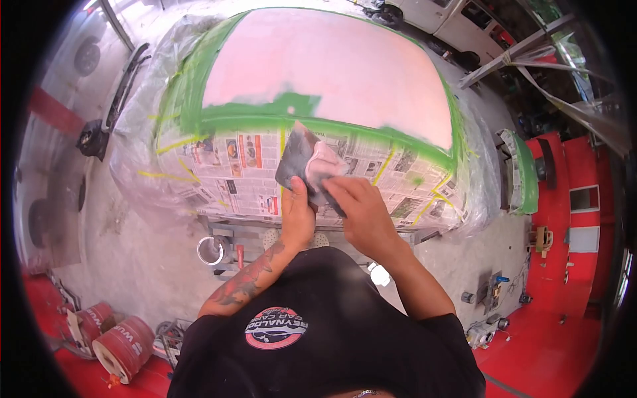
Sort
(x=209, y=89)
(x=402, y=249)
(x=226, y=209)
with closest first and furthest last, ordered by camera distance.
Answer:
(x=402, y=249) < (x=209, y=89) < (x=226, y=209)

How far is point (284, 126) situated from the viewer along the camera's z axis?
0.762 metres

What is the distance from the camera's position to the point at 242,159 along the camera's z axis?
2.753 ft

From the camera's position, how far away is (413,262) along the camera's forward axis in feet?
0.982

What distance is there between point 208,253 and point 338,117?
1143 millimetres

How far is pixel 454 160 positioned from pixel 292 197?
112.5 cm

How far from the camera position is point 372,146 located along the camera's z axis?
837 millimetres

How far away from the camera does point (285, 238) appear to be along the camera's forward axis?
1.038ft

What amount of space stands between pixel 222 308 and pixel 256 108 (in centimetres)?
73.4

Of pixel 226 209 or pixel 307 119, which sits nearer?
pixel 307 119

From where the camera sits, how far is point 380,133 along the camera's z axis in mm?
839

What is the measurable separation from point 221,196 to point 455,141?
56.99 inches

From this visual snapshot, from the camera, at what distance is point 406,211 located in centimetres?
125.8

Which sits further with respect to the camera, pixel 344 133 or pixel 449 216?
pixel 449 216

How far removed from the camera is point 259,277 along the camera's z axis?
0.308 meters

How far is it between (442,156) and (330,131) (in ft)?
2.063

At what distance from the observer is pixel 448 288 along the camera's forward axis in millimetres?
2186

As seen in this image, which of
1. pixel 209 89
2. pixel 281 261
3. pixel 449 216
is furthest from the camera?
pixel 449 216

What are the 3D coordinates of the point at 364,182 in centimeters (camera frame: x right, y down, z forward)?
(6.1, -3.1, 30.3)

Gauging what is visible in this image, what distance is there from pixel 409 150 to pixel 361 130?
0.257 meters

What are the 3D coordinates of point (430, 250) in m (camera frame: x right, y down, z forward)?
(1.377, 0.619, 2.361)

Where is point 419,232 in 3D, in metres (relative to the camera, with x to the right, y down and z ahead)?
(0.839, 0.254, 1.646)

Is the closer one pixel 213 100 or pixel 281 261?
pixel 281 261
